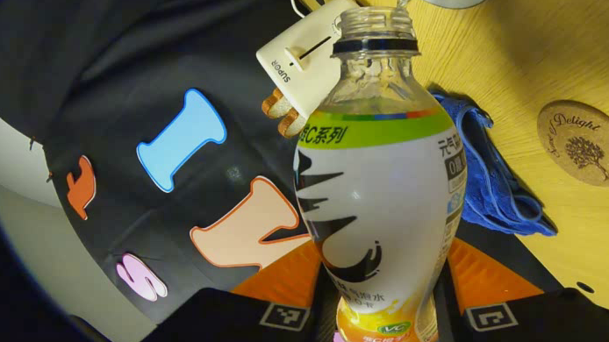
1. What's the camera's distance to the spot at pixel (276, 62)? Reply in plain English.
Its depth is about 15.4 inches.
2. What's the camera's distance to the spot at pixel (247, 295)? Reply in plain English.
Its depth is about 3.6 inches.
3. What's the camera's distance to the spot at pixel (219, 138)? Reply in plain English.
Its depth is about 29.2 inches.
4. What's the camera's distance to the spot at pixel (347, 38)? Reply in plain English.
Its depth is about 3.3 inches.
